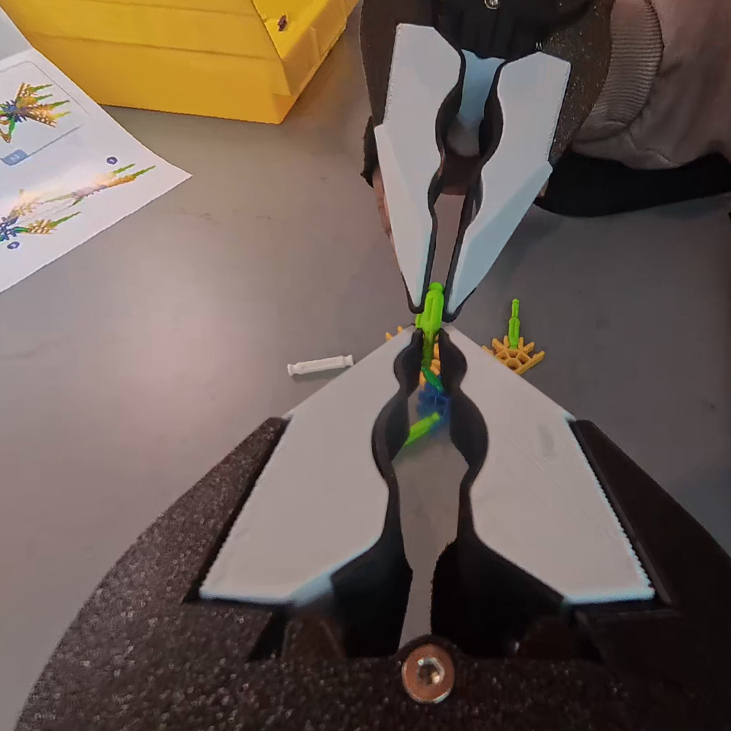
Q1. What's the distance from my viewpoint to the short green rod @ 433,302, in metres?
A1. The camera is 0.149 metres from the short green rod @ 433,302.

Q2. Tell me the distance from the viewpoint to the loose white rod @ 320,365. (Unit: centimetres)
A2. Maybe 24.4 centimetres.

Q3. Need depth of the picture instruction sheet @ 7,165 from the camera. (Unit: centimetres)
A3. The picture instruction sheet @ 7,165 sits about 35.4 centimetres away.

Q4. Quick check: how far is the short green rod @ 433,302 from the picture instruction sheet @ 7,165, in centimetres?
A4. About 34.5 centimetres apart.

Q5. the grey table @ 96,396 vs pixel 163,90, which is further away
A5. Pixel 163,90 is further away.

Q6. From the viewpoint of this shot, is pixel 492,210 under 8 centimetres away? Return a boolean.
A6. false

